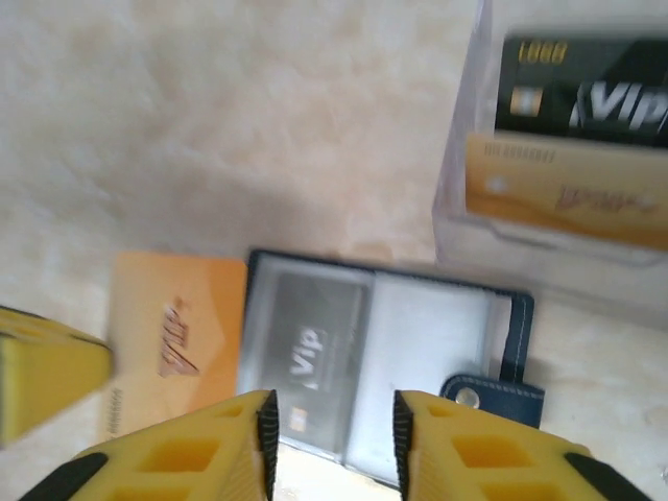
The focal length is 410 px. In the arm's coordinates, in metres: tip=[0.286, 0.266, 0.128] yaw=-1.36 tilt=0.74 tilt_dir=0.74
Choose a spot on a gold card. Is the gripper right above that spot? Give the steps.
Gold card: pixel (568, 193)
Going straight down, the gripper lands at: (431, 368)
Error right in the picture ≈ 0.061 m
Error up in the picture ≈ 0.071 m
Picture right, in the arm's axes = (cos(yaw), sin(yaw)) = (cos(-1.36), sin(-1.36)) = (0.209, -0.978)
Picture up, in the arm's axes = (-sin(yaw), cos(yaw)) = (0.978, 0.209)
Move = error right × picture right + error up × picture up = 0.061 × (0.209, -0.978) + 0.071 × (0.978, 0.209) = (0.082, -0.045) m
New position = tip + move = (0.286, 0.266) + (0.082, -0.045) = (0.368, 0.221) m
Length of the move = √(0.082² + (-0.045)²) = 0.094 m
Lined up (within 0.02 m)? 0.094 ≥ 0.02, so no
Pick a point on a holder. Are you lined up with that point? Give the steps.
Holder: pixel (438, 355)
Going straight down, the gripper lands at: (431, 368)
Error right in the picture ≈ 0.004 m
Error up in the picture ≈ 0.006 m
Picture right, in the arm's axes = (cos(yaw), sin(yaw)) = (cos(-1.36), sin(-1.36)) = (0.209, -0.978)
Picture up, in the arm's axes = (-sin(yaw), cos(yaw)) = (0.978, 0.209)
Move = error right × picture right + error up × picture up = 0.004 × (0.209, -0.978) + 0.006 × (0.978, 0.209) = (0.007, -0.003) m
New position = tip + move = (0.286, 0.266) + (0.007, -0.003) = (0.293, 0.263) m
Length of the move = √(0.007² + (-0.003)²) = 0.008 m
Lined up (within 0.02 m)? 0.008 < 0.02, so yes
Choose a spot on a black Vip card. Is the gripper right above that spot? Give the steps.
Black Vip card: pixel (585, 99)
Going straight down, the gripper lands at: (431, 368)
Error right in the picture ≈ 0.068 m
Error up in the picture ≈ 0.103 m
Picture right, in the arm's axes = (cos(yaw), sin(yaw)) = (cos(-1.36), sin(-1.36)) = (0.209, -0.978)
Picture up, in the arm's axes = (-sin(yaw), cos(yaw)) = (0.978, 0.209)
Move = error right × picture right + error up × picture up = 0.068 × (0.209, -0.978) + 0.103 × (0.978, 0.209) = (0.115, -0.045) m
New position = tip + move = (0.286, 0.266) + (0.115, -0.045) = (0.401, 0.221) m
Length of the move = √(0.115² + (-0.045)²) = 0.123 m
Lined up (within 0.02 m)? 0.123 ≥ 0.02, so no
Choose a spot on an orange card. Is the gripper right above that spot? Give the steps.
Orange card: pixel (173, 340)
Going straight down, the gripper lands at: (431, 368)
Error right in the picture ≈ -0.090 m
Error up in the picture ≈ 0.013 m
Picture right, in the arm's axes = (cos(yaw), sin(yaw)) = (cos(-1.36), sin(-1.36)) = (0.209, -0.978)
Picture up, in the arm's axes = (-sin(yaw), cos(yaw)) = (0.978, 0.209)
Move = error right × picture right + error up × picture up = -0.090 × (0.209, -0.978) + 0.013 × (0.978, 0.209) = (-0.006, 0.091) m
New position = tip + move = (0.286, 0.266) + (-0.006, 0.091) = (0.280, 0.357) m
Length of the move = √((-0.006)² + 0.091²) = 0.091 m
Lined up (within 0.02 m)? 0.091 ≥ 0.02, so no
